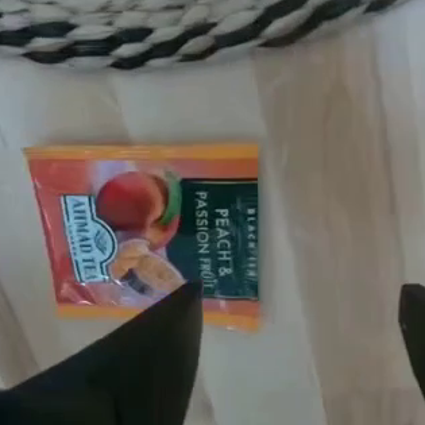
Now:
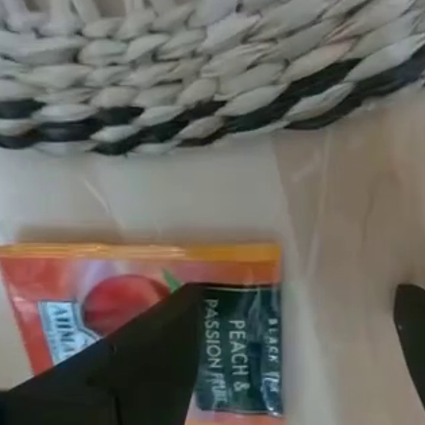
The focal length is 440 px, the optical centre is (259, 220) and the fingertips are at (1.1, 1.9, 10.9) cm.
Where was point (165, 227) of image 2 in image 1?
[166, 130]
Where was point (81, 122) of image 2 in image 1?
[104, 40]
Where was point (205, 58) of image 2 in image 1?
out of view
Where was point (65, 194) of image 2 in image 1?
[86, 104]
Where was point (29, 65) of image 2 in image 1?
out of view
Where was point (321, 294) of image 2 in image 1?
[291, 188]
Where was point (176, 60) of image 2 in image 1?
out of view
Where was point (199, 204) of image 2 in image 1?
[193, 111]
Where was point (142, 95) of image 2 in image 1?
[152, 17]
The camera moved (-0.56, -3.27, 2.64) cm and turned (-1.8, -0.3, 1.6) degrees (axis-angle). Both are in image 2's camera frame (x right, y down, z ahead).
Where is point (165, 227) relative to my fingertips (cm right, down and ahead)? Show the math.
Same point in image 1: (166, 130)
Lens distortion: small
With the camera's turn undone = (166, 130) rotated by (1.8, 0.3, -1.6) degrees = (165, 118)
Parallax in y = 118 - 227 = -109 px
Pixels from centre = 118 - 220 = -102 px
Depth = (focal length · move down - pixels from centre · move ahead) / parallax = (440 · (-3.27) - (-102) · 2.64) / (-109) = (-1438.8 - (-269.28)) / (-109) = -1169.52 / (-109) = 10.7 cm
Right of the camera = (x - centre x) · depth / focal length = (165 - 259) · 10.7 / 440 = -2.3 cm
Down from the camera = (y - centre y) · depth / focal length = (227 - 220) · 10.7 / 440 = 0.2 cm
Offset = (right, down, depth) - fingertips = (-2.3, 0.2, 10.7) - (1.1, 1.9, 10.9) = (-3.4, -1.7, -0.2) cm
Would closing now pinch that exact spot? maybe
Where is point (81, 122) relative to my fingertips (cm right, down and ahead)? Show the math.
Same point in image 1: (104, 40)
Lens distortion: small
With the camera's turn undone = (104, 40) rotated by (1.8, 0.3, -1.6) degrees = (99, 28)
Parallax in y = 28 - 122 = -94 px
Pixels from centre = 28 - 220 = -192 px
Depth = (focal length · move down - pixels from centre · move ahead) / parallax = (440 · (-3.27) - (-192) · 2.64) / (-94) = (-1438.8 - (-506.88)) / (-94) = -931.92 / (-94) = 9.9 cm
Right of the camera = (x - centre x) · depth / focal length = (81 - 259) · 9.9 / 440 = -4.0 cm
Down from the camera = (y - centre y) · depth / focal length = (122 - 220) · 9.9 / 440 = -2.2 cm
Offset = (right, down, depth) - fingertips = (-4.0, -2.2, 9.9) - (1.1, 1.9, 10.9) = (-5.1, -4.1, -1.0) cm
Would closing now pinch that exact spot? no
